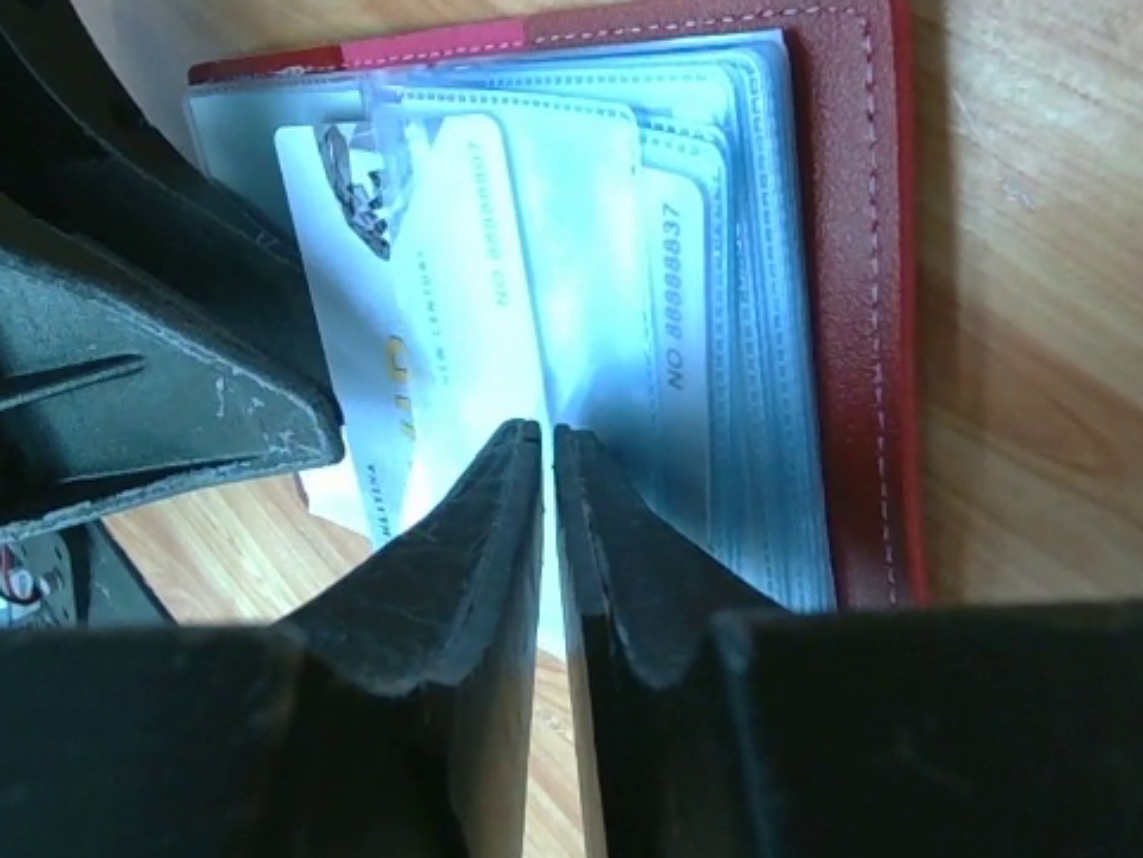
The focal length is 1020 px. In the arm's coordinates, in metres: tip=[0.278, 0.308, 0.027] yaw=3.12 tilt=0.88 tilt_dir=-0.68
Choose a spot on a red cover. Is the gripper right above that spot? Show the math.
Red cover: at (837, 13)
Going straight down, the gripper lands at: (603, 405)
Error right in the image ~ 0.038 m
Error up in the image ~ 0.063 m
Image right, in the arm's axes = (cos(yaw), sin(yaw)) = (cos(3.12), sin(3.12)) = (-1.000, 0.022)
Image up, in the arm's axes = (-sin(yaw), cos(yaw)) = (-0.022, -1.000)
Move = error right * image right + error up * image up = 0.038 * (-1.000, 0.022) + 0.063 * (-0.022, -1.000) = (-0.039, -0.062) m
Goal = tip + move = (0.278, 0.308) + (-0.039, -0.062) = (0.239, 0.246) m
Length of the move = sqrt((-0.039)**2 + (-0.062)**2) = 0.073 m
Lined up (within 0.02 m)? 0.073 >= 0.02, so no
